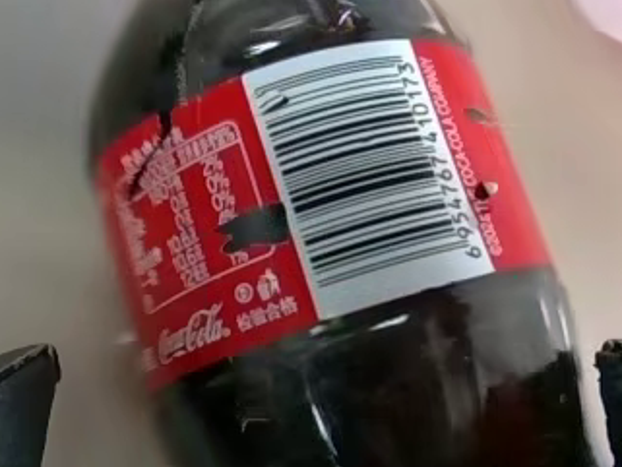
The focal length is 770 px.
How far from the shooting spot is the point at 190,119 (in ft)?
0.281

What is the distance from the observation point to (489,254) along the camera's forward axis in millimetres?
88

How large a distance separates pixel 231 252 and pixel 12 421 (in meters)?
0.031

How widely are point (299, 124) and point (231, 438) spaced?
0.116 ft

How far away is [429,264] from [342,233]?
0.033 feet

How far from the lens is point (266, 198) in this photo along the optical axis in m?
0.086

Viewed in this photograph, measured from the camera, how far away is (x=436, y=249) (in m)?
0.086

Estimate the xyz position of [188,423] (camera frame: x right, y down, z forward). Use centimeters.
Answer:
(-1.3, 2.1, 8.2)

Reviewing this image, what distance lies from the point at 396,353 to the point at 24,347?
0.048 metres

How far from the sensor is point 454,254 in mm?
86

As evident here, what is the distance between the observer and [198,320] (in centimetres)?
8.4

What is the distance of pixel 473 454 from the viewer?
82 millimetres

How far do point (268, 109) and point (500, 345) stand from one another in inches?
1.43

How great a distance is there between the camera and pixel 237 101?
8.5cm

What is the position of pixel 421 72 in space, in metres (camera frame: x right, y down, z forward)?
(0.013, -0.018, 0.092)

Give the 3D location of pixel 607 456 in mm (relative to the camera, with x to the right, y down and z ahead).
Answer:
(37, 28, 95)

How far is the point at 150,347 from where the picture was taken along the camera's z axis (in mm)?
87
